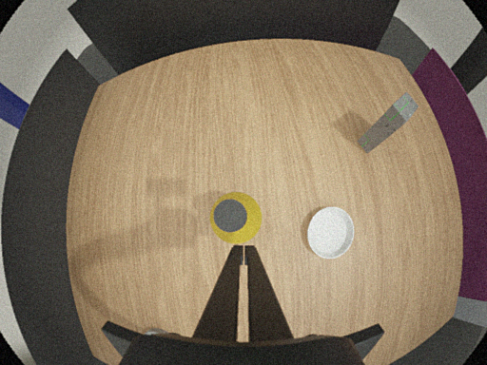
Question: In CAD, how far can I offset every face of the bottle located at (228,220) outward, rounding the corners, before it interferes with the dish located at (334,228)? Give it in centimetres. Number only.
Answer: 7.5

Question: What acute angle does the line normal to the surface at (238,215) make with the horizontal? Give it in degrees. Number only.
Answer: 90

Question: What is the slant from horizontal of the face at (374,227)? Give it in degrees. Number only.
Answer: 0

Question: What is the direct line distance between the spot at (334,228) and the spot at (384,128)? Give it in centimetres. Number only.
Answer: 18.9

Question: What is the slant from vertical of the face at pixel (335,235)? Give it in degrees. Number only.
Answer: 90

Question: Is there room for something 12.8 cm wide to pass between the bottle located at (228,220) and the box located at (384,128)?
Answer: yes

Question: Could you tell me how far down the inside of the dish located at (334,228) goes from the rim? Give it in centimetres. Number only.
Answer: 1.4

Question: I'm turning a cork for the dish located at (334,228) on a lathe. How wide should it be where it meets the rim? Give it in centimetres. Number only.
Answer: 8.0

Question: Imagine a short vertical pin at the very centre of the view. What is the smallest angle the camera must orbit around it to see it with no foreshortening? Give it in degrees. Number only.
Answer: 75

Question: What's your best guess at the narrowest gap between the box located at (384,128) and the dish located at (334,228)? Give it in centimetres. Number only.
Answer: 13.5

